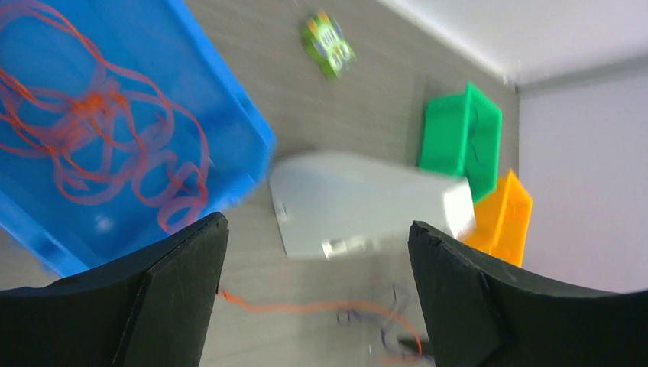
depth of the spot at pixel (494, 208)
57.4 centimeters
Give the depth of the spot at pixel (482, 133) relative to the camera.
57.5 centimeters
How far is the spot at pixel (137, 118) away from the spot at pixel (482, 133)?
52.8 centimeters
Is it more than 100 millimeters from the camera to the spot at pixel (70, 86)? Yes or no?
yes
